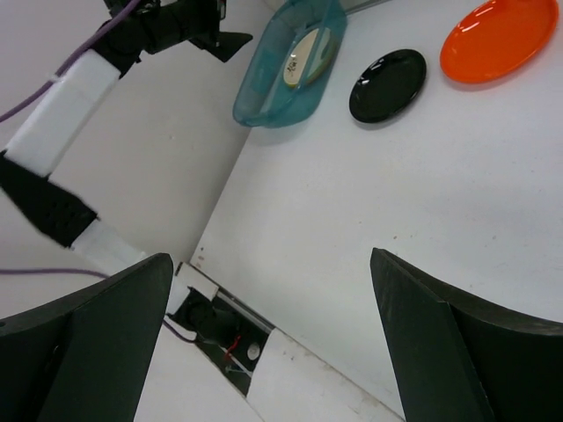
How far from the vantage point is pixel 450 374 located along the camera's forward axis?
0.260ft

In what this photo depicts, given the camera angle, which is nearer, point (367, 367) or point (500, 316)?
point (500, 316)

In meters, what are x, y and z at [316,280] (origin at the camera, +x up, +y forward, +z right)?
(-0.110, 0.575, 0.055)

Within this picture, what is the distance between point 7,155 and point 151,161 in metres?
0.415

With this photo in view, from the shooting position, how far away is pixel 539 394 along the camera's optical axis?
0.182 feet

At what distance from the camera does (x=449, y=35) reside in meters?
0.549

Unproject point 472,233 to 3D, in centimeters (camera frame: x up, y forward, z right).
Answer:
(-2.4, 42.7, 23.4)

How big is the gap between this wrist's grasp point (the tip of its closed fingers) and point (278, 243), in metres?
0.528

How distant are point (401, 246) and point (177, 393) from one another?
56.0 cm

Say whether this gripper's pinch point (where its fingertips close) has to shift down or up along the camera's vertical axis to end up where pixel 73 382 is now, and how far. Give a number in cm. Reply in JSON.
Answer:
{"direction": "down", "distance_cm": 2.0}

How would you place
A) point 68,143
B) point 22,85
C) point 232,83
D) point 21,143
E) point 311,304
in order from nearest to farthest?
1. point 21,143
2. point 68,143
3. point 311,304
4. point 22,85
5. point 232,83

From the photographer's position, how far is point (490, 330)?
0.064 m

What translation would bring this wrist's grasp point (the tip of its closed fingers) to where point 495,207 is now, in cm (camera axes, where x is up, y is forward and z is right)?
(2.6, 27.0, 26.4)

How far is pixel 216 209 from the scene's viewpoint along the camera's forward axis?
0.892 m

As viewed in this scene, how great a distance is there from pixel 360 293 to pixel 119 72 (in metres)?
0.471

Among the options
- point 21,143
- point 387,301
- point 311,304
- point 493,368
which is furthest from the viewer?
point 311,304

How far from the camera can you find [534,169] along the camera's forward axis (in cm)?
40.5

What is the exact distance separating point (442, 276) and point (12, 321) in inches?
17.48

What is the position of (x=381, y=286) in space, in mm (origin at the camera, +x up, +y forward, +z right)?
(-28, 134, 38)

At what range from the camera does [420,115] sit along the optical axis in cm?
55.2

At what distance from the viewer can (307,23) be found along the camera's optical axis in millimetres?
914

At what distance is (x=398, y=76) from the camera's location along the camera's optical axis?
0.609m

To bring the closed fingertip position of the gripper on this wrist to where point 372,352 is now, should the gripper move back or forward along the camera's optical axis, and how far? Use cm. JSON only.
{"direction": "forward", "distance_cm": 31.1}

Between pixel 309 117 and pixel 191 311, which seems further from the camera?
pixel 309 117

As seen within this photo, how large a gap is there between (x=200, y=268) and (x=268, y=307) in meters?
0.281

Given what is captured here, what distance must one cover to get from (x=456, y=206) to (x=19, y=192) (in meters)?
0.545

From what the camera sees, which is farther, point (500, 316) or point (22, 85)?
point (22, 85)
